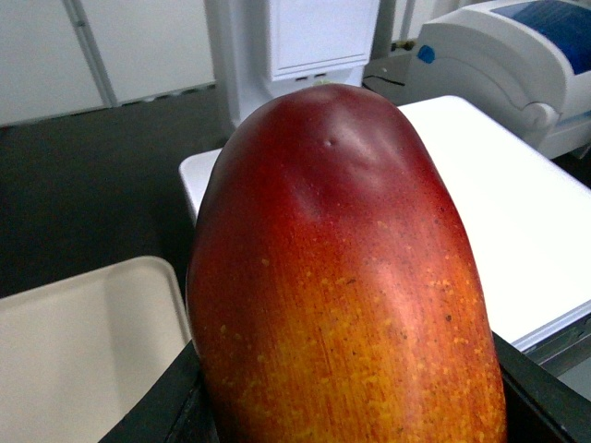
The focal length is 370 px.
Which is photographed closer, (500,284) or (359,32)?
(500,284)

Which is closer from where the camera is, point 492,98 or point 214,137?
point 492,98

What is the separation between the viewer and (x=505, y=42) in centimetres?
41.1

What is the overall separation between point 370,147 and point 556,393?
0.187 feet

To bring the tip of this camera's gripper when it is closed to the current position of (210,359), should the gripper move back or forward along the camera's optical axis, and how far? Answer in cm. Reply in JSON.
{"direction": "back", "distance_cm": 3.1}

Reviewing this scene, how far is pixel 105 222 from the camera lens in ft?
1.351

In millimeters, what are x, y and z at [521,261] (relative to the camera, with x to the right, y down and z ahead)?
(170, 25, 291)

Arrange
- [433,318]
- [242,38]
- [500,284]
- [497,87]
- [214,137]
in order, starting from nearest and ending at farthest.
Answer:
[433,318] → [500,284] → [242,38] → [497,87] → [214,137]

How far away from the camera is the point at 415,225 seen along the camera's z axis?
6.6 centimetres

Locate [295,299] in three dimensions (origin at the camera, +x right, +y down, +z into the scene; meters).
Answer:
(-0.002, 0.012, 0.061)

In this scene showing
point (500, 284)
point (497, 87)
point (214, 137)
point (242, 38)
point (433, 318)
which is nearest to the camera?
point (433, 318)

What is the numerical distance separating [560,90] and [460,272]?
0.427m

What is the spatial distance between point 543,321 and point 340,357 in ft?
0.850

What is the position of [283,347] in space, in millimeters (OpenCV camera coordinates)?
(-4, 19, 60)

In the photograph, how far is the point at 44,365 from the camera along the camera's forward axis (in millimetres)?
303

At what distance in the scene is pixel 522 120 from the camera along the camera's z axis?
420 mm

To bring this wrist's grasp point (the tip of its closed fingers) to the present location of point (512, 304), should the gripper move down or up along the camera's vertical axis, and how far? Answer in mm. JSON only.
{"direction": "down", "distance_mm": 31}

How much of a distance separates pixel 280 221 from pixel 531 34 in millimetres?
464

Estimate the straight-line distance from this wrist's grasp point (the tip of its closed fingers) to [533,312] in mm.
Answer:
224

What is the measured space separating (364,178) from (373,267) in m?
0.017

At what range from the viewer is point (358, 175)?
0.069 metres

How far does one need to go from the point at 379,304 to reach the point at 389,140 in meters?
0.035

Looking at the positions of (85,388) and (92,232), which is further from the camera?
(92,232)

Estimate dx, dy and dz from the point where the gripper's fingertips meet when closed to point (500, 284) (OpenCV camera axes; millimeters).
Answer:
(137, 19, 174)

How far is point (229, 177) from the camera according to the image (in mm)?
76

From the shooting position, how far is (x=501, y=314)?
0.258 meters

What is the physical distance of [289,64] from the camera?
37.6cm
